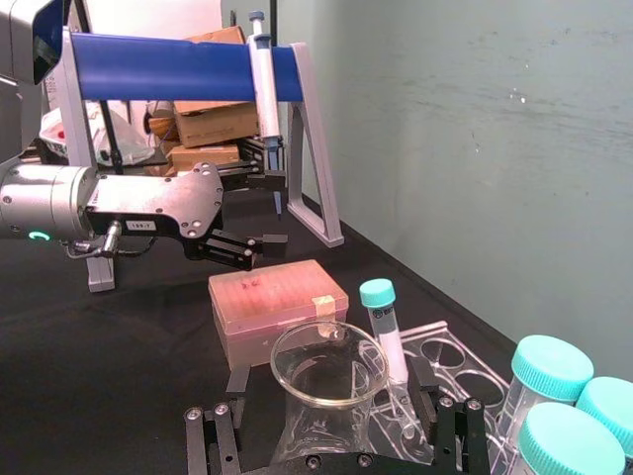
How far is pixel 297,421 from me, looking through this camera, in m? 0.145m
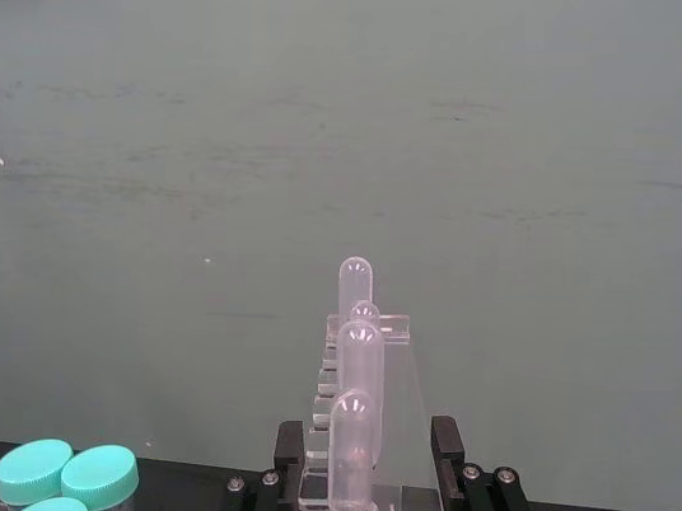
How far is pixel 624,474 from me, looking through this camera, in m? 0.784m
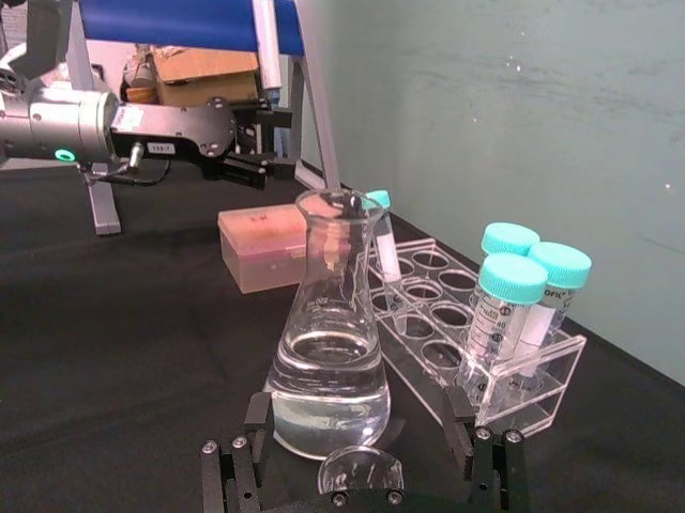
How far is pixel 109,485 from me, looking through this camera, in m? 0.228m
